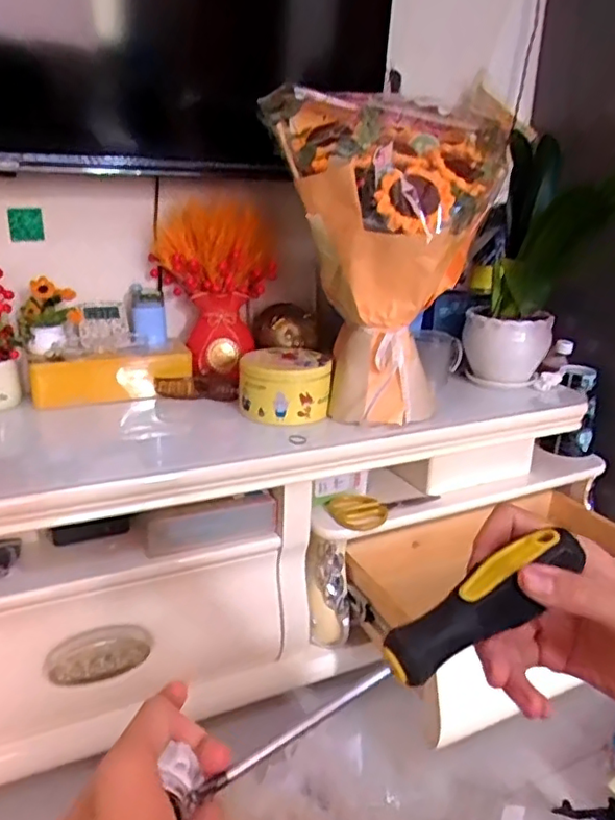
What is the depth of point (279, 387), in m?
0.876
